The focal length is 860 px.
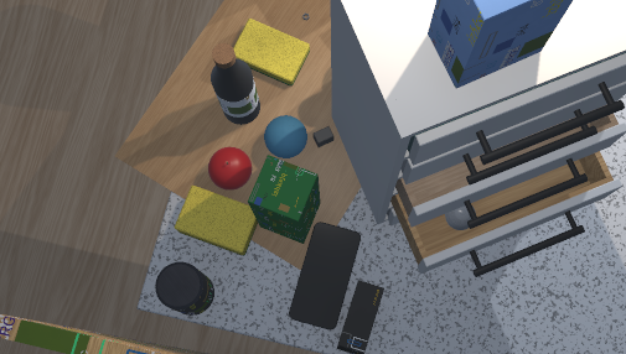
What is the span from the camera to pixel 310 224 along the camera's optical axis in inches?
51.47

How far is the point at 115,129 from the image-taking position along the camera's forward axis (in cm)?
233.2

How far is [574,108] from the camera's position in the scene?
0.985 m

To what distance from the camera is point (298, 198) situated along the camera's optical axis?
1.135 meters

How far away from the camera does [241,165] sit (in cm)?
129.4

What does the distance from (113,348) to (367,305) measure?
1.381 feet

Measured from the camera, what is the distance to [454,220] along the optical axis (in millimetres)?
1175

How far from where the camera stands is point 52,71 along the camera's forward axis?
2375 millimetres

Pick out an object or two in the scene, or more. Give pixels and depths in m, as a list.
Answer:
- sponge [272, 52]: 1.366 m
- ball [285, 136]: 1.293 m
- phone [325, 276]: 1.301 m
- bottle [234, 86]: 1.214 m

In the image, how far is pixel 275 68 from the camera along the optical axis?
1360mm

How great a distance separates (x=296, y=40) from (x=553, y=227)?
1.647 ft

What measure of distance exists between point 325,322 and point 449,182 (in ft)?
1.018

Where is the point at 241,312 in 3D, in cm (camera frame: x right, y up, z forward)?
(-10.8, -20.5, 130.2)

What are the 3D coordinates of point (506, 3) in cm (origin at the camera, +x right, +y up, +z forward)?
(15.8, 14.2, 69.2)

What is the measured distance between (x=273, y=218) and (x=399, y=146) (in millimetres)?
357
